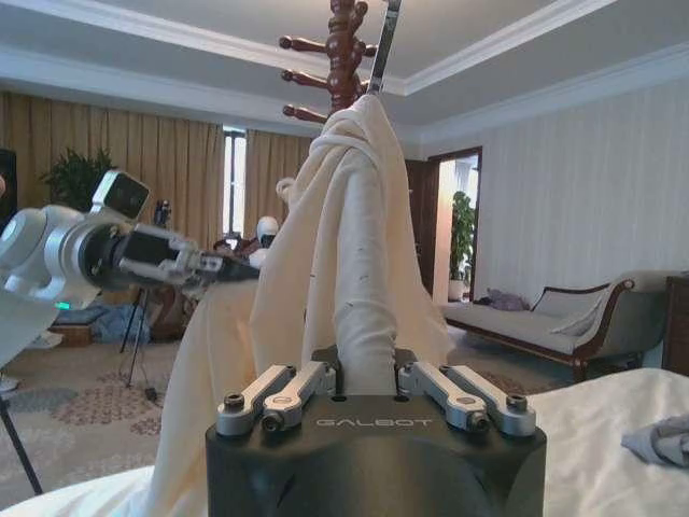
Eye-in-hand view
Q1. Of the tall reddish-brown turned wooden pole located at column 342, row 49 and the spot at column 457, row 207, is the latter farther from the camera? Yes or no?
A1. Yes

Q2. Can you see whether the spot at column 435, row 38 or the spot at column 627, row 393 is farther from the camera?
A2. spot at column 435, row 38

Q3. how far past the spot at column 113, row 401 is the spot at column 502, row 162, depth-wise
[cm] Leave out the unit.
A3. 198

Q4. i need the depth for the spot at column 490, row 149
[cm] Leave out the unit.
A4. 465

